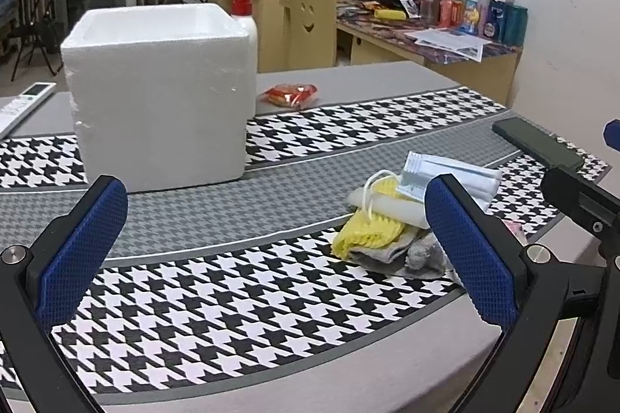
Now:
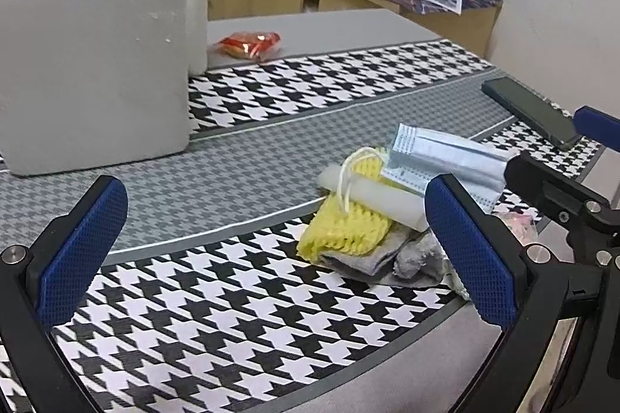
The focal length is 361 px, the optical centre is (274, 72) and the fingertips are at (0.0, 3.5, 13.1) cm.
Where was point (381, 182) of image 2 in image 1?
[396, 197]
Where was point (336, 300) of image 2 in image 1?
[361, 286]
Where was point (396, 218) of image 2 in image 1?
[407, 221]
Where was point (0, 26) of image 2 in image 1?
[100, 73]
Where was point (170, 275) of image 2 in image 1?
[232, 267]
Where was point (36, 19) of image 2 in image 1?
[131, 70]
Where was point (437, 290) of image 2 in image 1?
[441, 282]
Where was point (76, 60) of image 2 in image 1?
[162, 103]
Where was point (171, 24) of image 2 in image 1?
[237, 78]
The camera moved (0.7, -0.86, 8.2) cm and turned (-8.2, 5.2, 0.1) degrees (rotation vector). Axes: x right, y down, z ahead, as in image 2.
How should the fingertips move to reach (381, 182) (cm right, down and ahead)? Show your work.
In image 1: (396, 197)
Lens distortion: too large to triangulate
Depth ≈ 22.9 cm
Right of the camera ≈ 7.2 cm
Down from the camera ≈ 7.5 cm
From the fingertips = (right, down, depth) - fingertips = (7.2, 7.5, 22.9) - (0.0, 3.5, 13.1) = (7.2, 4.0, 9.8) cm
Would the fingertips close on that exact spot? no
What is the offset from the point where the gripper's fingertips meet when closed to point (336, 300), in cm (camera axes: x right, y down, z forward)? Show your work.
In image 1: (361, 286)
Lens distortion: significant, but it mostly cancels in the depth
With the camera's turn undone = (361, 286) rotated by (8.2, -5.2, -0.1) degrees = (323, 218)
Parallax in y = 218 - 300 = -82 px
Pixels from centre = 218 - 72 = 146 px
Depth = (focal length · move down - pixels from centre · move ahead) / parallax = (361 · (-0.86) - 146 · 8.2) / (-82) = (-310.46 - 1197.2) / (-82) = -1507.66 / (-82) = 18.4 cm
Right of the camera ≈ 3.7 cm
Down from the camera ≈ 13.8 cm
From the fingertips = (right, down, depth) - fingertips = (3.7, 13.8, 18.4) - (0.0, 3.5, 13.1) = (3.7, 10.3, 5.3) cm
Would the fingertips close on that exact spot? no
